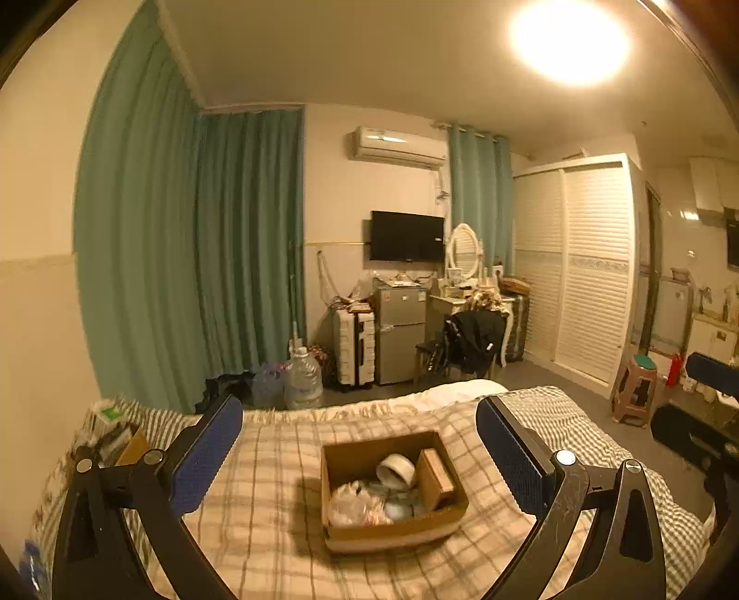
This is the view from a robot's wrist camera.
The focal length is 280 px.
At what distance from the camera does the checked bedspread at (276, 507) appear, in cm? 38.7 centimetres, roughly.
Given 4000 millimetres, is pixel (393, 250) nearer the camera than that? Yep.
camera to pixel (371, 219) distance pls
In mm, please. The camera is 2365 millimetres from pixel (371, 219).
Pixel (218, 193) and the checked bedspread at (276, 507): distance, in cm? Estimated: 240.2 centimetres.
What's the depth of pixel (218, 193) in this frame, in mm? Close to 2053 millimetres.
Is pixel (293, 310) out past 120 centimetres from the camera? Yep.
